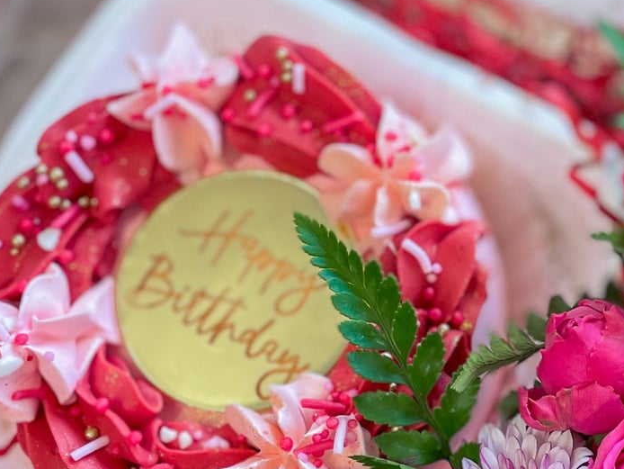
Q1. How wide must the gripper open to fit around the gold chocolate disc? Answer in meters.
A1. 0.053 meters

